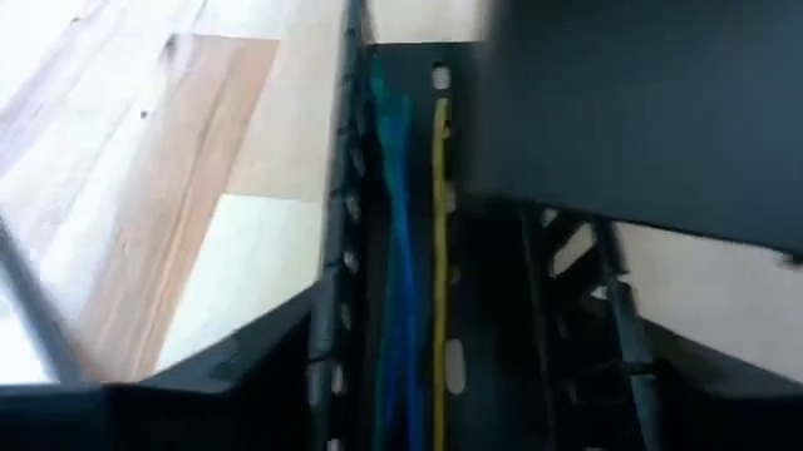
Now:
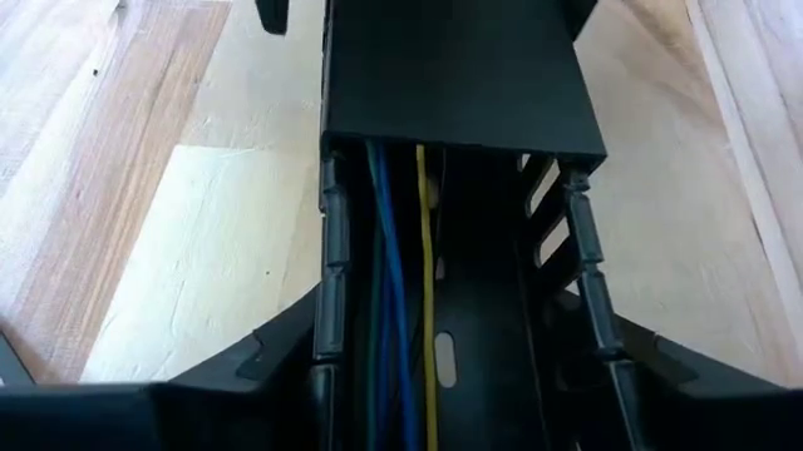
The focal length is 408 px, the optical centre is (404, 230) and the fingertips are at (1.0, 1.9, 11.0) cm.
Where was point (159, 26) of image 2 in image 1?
[208, 65]
